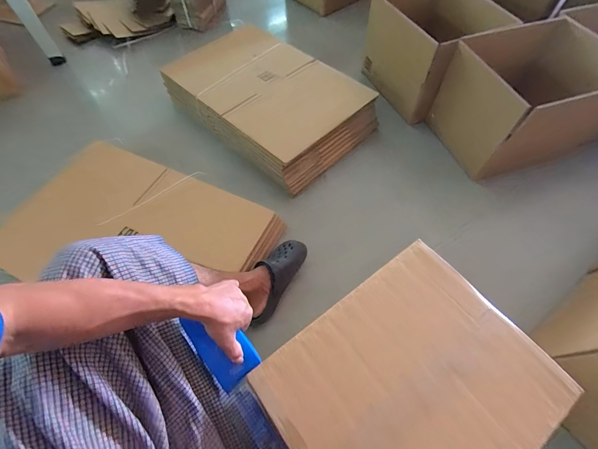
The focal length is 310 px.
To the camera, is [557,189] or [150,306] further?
[557,189]

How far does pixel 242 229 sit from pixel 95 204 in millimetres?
687

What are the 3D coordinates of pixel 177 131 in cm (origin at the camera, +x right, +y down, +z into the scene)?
(-47.5, -36.2, 120.2)

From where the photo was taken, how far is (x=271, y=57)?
44.26 inches

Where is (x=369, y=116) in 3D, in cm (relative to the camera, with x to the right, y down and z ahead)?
(25.2, -38.2, 108.9)

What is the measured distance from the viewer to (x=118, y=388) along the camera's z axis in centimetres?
42.1

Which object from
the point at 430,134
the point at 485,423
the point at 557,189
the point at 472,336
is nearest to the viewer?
the point at 485,423

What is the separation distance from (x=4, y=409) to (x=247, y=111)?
93.7cm

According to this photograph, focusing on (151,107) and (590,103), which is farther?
(151,107)

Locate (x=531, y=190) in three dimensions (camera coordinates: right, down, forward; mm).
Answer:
(1060, -156, 1399)

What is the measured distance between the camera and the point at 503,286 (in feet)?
2.716

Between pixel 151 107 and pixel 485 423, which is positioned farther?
pixel 151 107

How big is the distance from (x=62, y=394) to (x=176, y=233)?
0.555m

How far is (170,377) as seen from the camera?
0.456 metres

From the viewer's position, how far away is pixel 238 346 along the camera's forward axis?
1.626ft

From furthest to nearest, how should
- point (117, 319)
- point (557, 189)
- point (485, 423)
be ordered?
point (557, 189) → point (485, 423) → point (117, 319)

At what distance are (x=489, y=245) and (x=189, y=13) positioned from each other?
154.3cm

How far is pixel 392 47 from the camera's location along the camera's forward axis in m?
1.138

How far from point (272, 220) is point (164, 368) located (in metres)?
0.498

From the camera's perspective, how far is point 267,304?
783 millimetres

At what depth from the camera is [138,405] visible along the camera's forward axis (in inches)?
16.81

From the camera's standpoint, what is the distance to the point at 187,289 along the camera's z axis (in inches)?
17.40

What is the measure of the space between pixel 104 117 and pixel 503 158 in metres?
1.513
